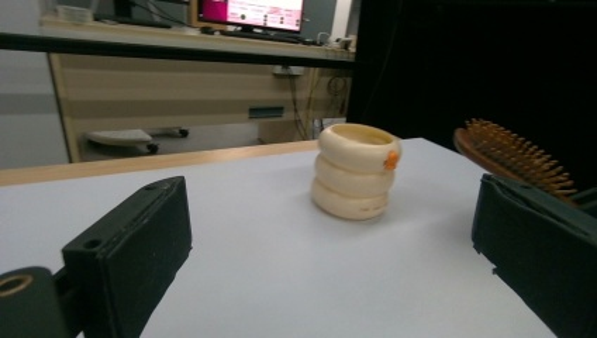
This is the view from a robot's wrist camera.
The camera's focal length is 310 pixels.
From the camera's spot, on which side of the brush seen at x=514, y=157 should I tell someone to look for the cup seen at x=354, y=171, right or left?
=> left
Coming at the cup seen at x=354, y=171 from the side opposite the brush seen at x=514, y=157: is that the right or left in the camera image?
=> left
